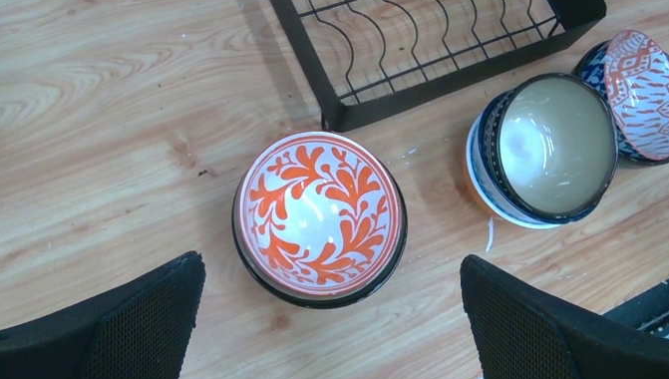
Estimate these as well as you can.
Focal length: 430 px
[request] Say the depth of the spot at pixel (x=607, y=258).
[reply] Around 41.4 cm.
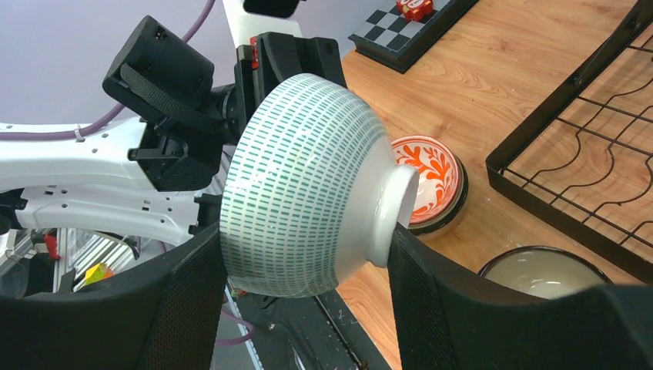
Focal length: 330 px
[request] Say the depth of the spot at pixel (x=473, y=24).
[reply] Around 59.3 cm.
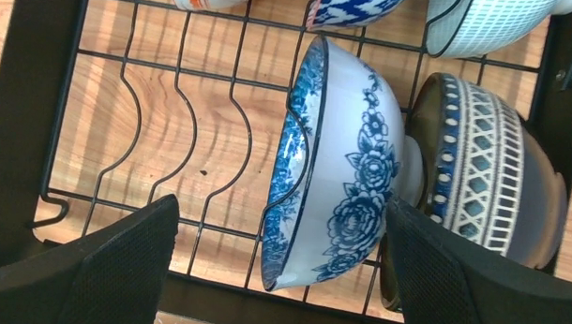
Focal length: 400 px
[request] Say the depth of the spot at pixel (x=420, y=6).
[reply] Around 25.0 cm.
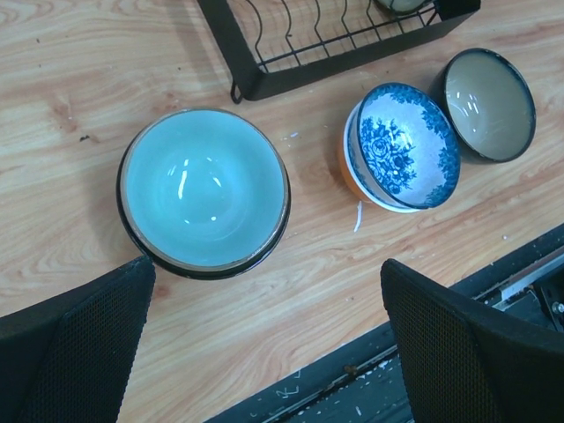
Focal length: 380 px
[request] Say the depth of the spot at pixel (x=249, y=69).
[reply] Around 31.0 cm.
